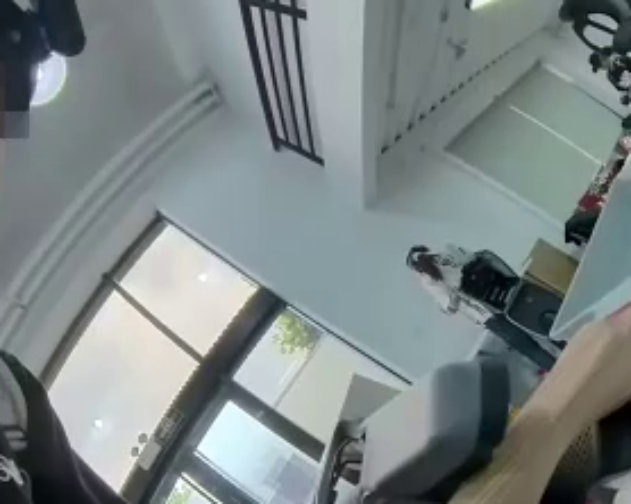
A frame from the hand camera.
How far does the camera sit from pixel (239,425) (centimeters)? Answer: 292.7 cm
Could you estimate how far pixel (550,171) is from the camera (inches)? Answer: 141.4 in
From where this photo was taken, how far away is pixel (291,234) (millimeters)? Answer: 3511 mm
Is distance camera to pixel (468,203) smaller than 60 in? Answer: No
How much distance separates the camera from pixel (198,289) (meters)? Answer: 3.664 m
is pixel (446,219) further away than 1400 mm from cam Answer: Yes
